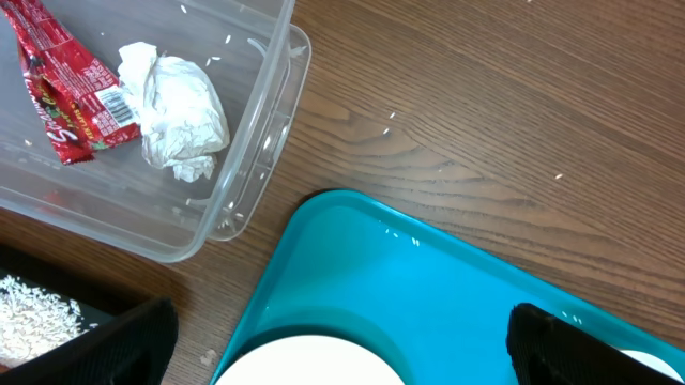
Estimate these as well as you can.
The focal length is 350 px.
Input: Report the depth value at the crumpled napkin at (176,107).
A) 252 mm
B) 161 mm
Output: A
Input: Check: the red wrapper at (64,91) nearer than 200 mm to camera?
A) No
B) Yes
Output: A
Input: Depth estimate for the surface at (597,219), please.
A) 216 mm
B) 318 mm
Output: B
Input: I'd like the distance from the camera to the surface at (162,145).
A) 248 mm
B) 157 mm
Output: A
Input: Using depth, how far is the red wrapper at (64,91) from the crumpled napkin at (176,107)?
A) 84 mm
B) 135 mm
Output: A
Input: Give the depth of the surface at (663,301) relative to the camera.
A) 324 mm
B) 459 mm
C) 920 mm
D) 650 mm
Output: A
